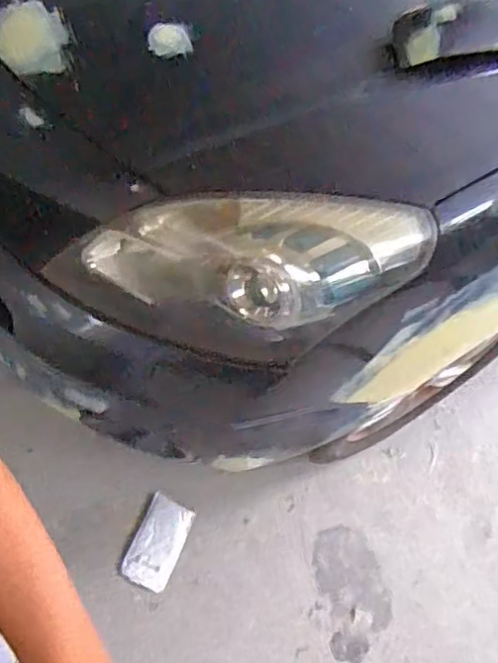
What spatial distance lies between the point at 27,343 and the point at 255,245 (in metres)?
0.413

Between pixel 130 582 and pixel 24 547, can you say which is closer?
pixel 24 547

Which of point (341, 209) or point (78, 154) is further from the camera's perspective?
point (78, 154)

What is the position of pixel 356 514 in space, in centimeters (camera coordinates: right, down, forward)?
(25.2, 45.0, 156.2)

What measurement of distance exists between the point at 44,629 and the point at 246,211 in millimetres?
592

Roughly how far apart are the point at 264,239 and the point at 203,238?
0.089 metres

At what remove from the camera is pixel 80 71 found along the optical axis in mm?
917

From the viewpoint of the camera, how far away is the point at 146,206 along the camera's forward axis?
870mm

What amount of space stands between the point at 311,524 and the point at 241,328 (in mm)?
759

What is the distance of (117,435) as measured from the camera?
3.533 ft

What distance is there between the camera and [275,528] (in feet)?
5.024

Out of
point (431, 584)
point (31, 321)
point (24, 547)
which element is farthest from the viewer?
point (431, 584)

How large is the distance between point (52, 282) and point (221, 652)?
97.4 cm

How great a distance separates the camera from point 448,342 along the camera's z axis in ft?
3.457

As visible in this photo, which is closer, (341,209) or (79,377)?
(341,209)

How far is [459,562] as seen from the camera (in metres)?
1.604

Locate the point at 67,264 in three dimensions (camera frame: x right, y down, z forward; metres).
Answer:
(-0.301, -0.110, 0.949)

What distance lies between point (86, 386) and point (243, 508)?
0.692 meters

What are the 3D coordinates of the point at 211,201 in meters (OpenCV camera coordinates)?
(-0.059, -0.186, 0.852)

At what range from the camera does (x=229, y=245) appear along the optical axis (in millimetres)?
875

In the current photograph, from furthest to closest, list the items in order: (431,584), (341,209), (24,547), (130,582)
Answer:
(431,584) → (130,582) → (341,209) → (24,547)

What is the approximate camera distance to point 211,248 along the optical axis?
881 mm

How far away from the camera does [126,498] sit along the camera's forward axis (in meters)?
1.478
